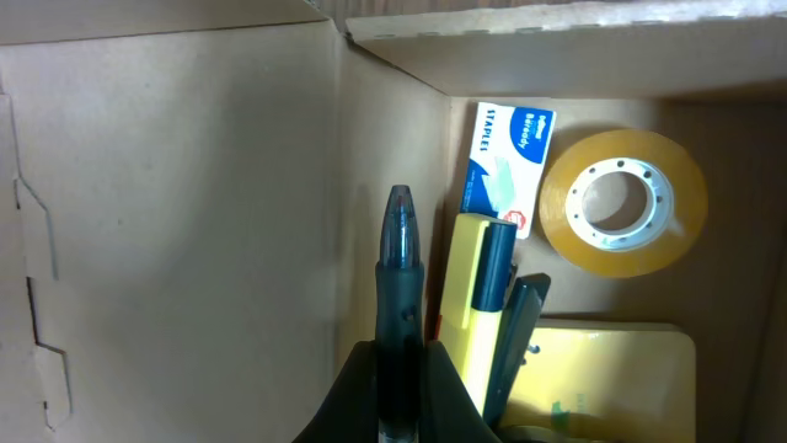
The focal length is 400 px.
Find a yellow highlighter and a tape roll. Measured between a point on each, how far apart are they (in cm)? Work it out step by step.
Yellow highlighter: pixel (485, 234), depth ≈ 14.1 cm
Tape roll: pixel (630, 251), depth ≈ 14.8 cm
Gap across the image ≈ 5.6 cm
Depth gap = 14.8 − 14.1 = 0.7 cm
Straight-line distance = √(gap across the image² + depth gap²) = √(5.6² + 0.7²) = 5.6 cm
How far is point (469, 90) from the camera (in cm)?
15.1
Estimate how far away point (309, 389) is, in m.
0.10
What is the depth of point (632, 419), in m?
0.16
